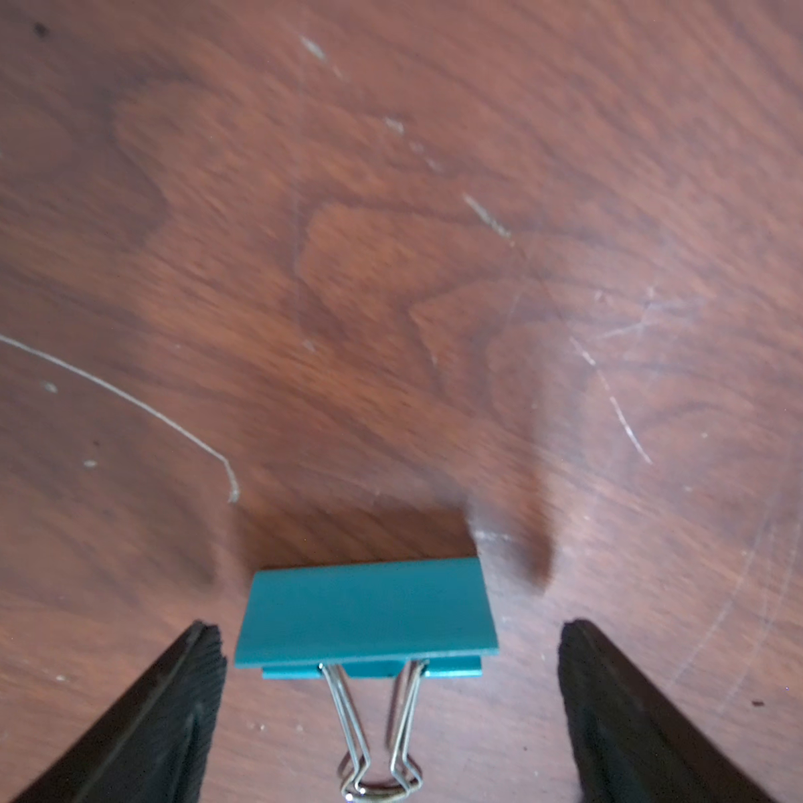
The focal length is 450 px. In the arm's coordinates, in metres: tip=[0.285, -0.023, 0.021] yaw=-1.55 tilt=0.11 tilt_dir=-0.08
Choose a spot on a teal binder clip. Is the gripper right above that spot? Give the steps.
Teal binder clip: pixel (371, 620)
Where the gripper would land: (397, 602)
Gap right in the picture ≈ -0.005 m
Gap up in the picture ≈ 0.009 m, after correcting for the viewing angle (in raw pixels, the point is below the landing spot)
Picture right, in the arm's axes = (cos(yaw), sin(yaw)) = (cos(-1.55), sin(-1.55)) = (0.021, -1.000)
Picture up, in the arm's axes = (-sin(yaw), cos(yaw)) = (1.000, 0.021)
Move = gap right × picture right + gap up × picture up = -0.005 × (0.021, -1.000) + 0.009 × (1.000, 0.021) = (0.009, 0.005) m
New position = tip + move = (0.285, -0.023) + (0.009, 0.005) = (0.294, -0.018) m
Length of the move = √(0.009² + 0.005²) = 0.010 m
Lined up (within 0.02 m)? 0.010 < 0.02, so yes
